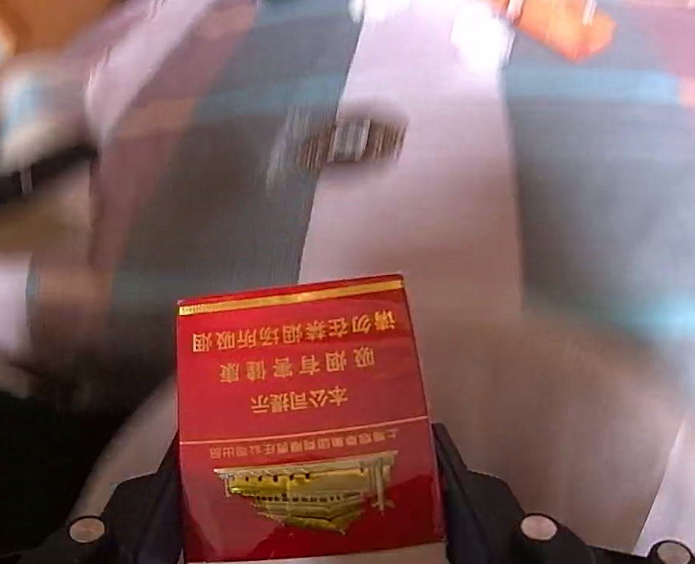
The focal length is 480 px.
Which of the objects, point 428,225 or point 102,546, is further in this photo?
point 428,225

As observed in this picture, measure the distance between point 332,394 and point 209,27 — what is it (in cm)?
62.4

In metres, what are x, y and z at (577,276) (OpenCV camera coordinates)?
(0.129, -0.005, 0.249)

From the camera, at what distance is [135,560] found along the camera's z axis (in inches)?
2.56

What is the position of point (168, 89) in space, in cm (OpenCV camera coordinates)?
(-19.9, -22.3, 49.3)

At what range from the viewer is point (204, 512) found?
9.2cm

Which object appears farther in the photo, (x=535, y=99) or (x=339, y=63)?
(x=339, y=63)

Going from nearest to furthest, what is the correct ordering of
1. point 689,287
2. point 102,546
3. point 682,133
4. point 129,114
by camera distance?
point 102,546 → point 689,287 → point 682,133 → point 129,114

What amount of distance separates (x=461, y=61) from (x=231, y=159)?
8.47 inches

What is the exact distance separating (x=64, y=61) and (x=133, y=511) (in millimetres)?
869

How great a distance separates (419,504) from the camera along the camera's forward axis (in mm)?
93

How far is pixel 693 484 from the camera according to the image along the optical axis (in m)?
0.110

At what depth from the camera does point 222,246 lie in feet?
1.076

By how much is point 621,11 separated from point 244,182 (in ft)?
1.390

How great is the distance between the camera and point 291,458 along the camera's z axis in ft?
0.321

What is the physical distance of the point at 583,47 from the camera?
353 mm

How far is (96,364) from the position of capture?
337 millimetres
